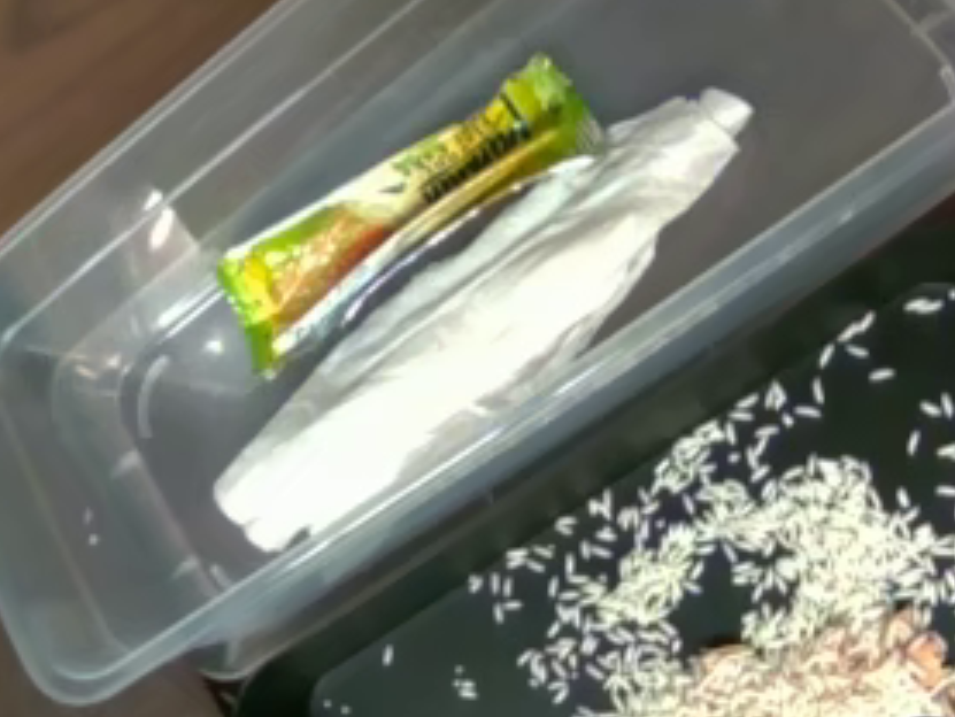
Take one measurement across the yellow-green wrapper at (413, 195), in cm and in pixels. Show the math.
Physical size ≈ 13.2 cm
Endpoints: (240, 320), (570, 83)
Apparent size = sqrt((570 - 240)^2 + (320 - 83)^2) = 406 px
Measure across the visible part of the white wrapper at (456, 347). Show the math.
Physical size ≈ 20.1 cm
Endpoints: (234, 523), (751, 115)
Apparent size = sqrt((751 - 234)^2 + (523 - 115)^2) = 659 px
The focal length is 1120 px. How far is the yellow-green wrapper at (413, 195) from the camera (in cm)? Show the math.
Depth = focal length * physical size / apparent size = 1120 * 13.2 / 406 = 36.4 cm
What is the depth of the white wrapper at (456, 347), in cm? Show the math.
Depth = focal length * physical size / apparent size = 1120 * 20.1 / 659 = 34.2 cm
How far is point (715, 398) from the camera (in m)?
0.34
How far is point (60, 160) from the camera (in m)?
0.45
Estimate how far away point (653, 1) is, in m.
0.36
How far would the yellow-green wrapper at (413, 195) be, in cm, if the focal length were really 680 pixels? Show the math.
Depth = focal length * physical size / apparent size = 680 * 13.2 / 406 = 22.1 cm
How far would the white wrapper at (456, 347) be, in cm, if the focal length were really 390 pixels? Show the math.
Depth = focal length * physical size / apparent size = 390 * 20.1 / 659 = 11.9 cm
